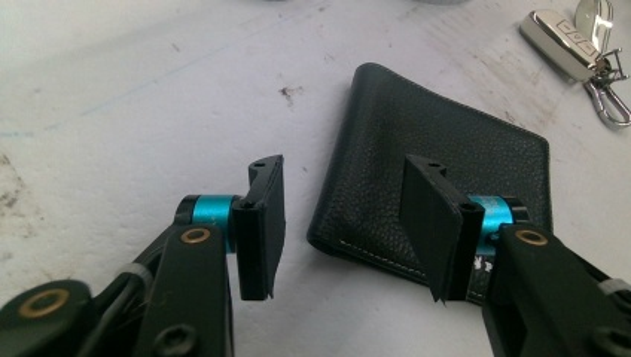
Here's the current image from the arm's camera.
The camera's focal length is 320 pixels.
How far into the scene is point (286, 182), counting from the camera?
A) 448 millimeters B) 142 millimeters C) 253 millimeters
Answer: B
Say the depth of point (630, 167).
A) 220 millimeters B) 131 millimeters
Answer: A
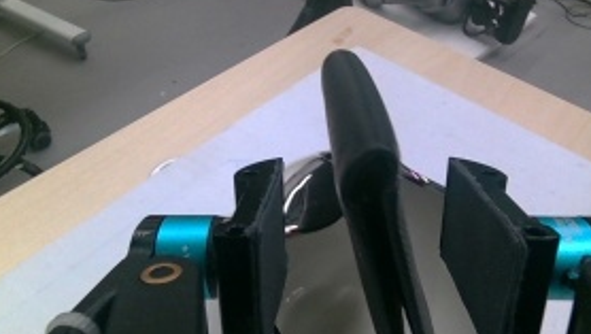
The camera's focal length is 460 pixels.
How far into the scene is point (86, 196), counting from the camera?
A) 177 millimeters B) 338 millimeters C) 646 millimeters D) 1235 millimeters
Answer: B
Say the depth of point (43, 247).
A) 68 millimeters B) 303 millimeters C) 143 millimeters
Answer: B
